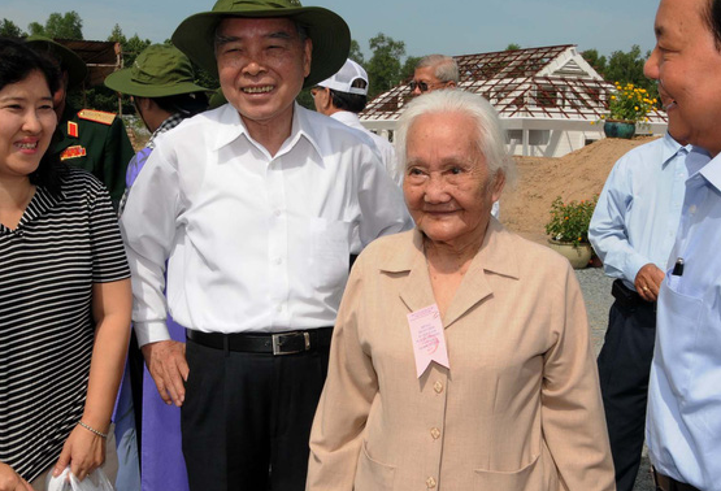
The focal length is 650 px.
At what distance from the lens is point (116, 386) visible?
7.24 feet

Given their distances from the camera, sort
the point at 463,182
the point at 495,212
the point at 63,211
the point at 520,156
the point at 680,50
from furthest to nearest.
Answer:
the point at 520,156, the point at 495,212, the point at 63,211, the point at 463,182, the point at 680,50

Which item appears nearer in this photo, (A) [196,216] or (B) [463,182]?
(B) [463,182]

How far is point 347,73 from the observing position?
14.7ft

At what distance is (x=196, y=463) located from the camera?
236 cm

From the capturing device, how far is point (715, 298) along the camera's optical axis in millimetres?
1358

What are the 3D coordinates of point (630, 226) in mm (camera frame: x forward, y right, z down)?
(3420, 1424, -100)

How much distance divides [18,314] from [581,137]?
25794mm

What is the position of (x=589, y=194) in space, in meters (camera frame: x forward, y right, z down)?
(14.61, 5.15, -1.16)

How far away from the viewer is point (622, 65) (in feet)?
200

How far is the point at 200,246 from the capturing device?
7.72 ft

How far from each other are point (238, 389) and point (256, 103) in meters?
1.01

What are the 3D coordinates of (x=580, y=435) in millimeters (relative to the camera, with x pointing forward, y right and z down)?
(1780, 598, 518)

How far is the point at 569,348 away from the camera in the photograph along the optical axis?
5.73ft

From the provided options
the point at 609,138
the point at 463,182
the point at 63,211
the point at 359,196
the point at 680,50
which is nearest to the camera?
the point at 680,50

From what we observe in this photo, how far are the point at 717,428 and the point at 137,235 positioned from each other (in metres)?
1.98

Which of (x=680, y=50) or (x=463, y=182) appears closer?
(x=680, y=50)

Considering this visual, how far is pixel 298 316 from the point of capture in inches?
91.0

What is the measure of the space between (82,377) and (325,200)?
1.02 metres

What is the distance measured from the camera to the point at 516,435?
174 centimetres

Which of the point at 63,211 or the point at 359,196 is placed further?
the point at 359,196

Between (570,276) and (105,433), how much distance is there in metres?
1.58

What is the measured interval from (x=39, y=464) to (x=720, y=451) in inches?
74.8
